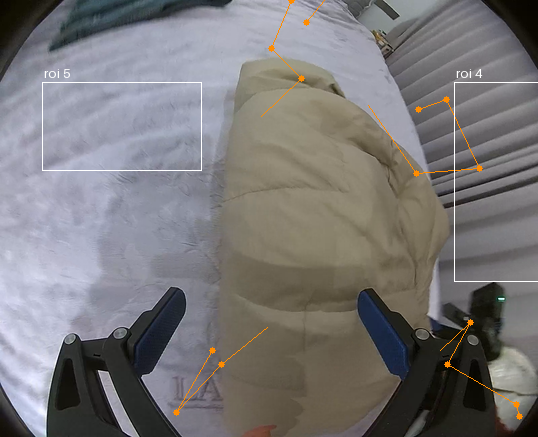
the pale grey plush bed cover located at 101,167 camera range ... 17.1 centimetres
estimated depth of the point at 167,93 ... 21.9 centimetres
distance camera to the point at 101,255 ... 15.9 centimetres
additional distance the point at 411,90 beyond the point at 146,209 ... 54.9 centimetres
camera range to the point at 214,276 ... 20.7 centimetres
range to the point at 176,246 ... 19.5 centimetres
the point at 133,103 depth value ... 19.5 centimetres
